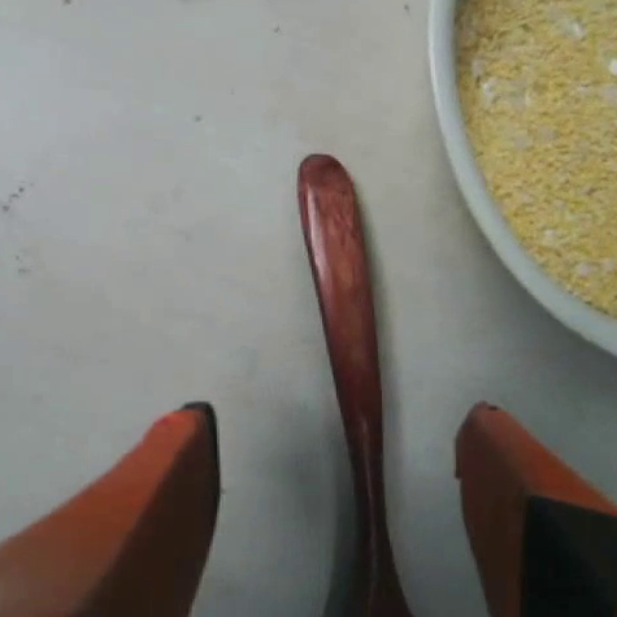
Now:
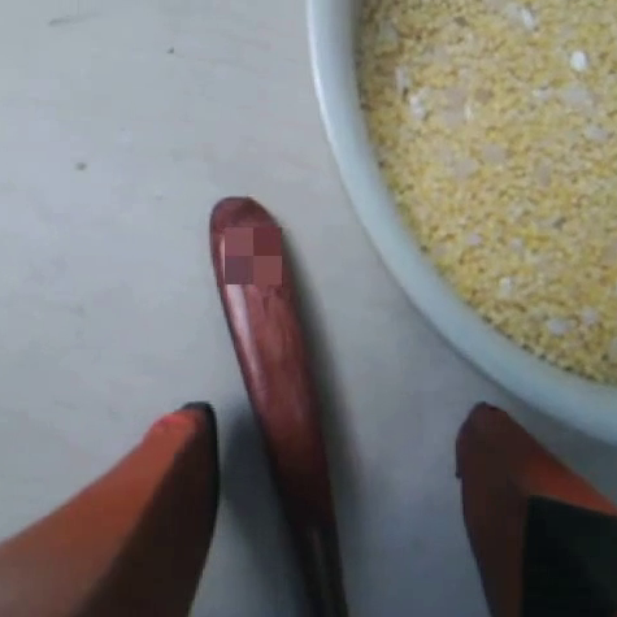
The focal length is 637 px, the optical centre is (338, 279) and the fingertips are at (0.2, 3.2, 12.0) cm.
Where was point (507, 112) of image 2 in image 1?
[557, 102]
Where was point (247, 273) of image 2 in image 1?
[328, 218]
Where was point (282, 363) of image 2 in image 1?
[352, 292]
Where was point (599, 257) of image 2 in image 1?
out of view
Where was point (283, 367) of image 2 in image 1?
[352, 295]
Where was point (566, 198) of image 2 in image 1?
[598, 172]
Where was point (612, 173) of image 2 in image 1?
out of view
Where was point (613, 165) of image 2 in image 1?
out of view
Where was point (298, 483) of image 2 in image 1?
[355, 392]
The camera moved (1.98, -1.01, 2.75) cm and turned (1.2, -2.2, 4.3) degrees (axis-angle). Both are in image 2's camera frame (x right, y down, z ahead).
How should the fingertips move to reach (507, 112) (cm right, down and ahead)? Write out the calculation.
Match in image 1: (557, 102)
Lens distortion: small
With the camera's turn undone = (557, 102) rotated by (-1.2, 2.2, -4.3) degrees = (570, 97)
Disparity in x = 570 - 507 = 63 px
Pixels from centre = 570 - 338 = 232 px
Depth = (focal length * move right - pixels from centre * move ahead) / disparity = (637 * 1.98 - 232 * 2.75) / 63 = (1261.26 - 638) / 63 = 623.26 / 63 = 9.9 cm
Right of the camera = (x - centre x) * depth / focal length = (507 - 338) * 9.9 / 637 = 2.6 cm
Down from the camera = (y - centre y) * depth / focal length = (112 - 279) * 9.9 / 637 = -2.6 cm
Offset = (right, down, depth) - fingertips = (2.6, -2.6, 9.9) - (0.2, 3.2, 12.0) = (2.4, -5.8, -2.1) cm
Is that point where the fingertips would close? no
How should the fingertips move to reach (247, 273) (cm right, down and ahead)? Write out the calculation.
Match in image 1: (328, 218)
Lens distortion: small
With the camera's turn undone = (328, 218) rotated by (-1.2, 2.2, -4.3) degrees = (348, 231)
Disparity in x = 348 - 247 = 101 px
Pixels from centre = 348 - 338 = 10 px
Depth = (focal length * move right - pixels from centre * move ahead) / disparity = (637 * 1.98 - 10 * 2.75) / 101 = (1261.26 - 27.5) / 101 = 1233.76 / 101 = 12.2 cm
Right of the camera = (x - centre x) * depth / focal length = (247 - 338) * 12.2 / 637 = -1.7 cm
Down from the camera = (y - centre y) * depth / focal length = (273 - 279) * 12.2 / 637 = -0.1 cm
Offset = (right, down, depth) - fingertips = (-1.7, -0.1, 12.2) - (0.2, 3.2, 12.0) = (-1.9, -3.3, 0.2) cm
Is that point where the fingertips would close? no
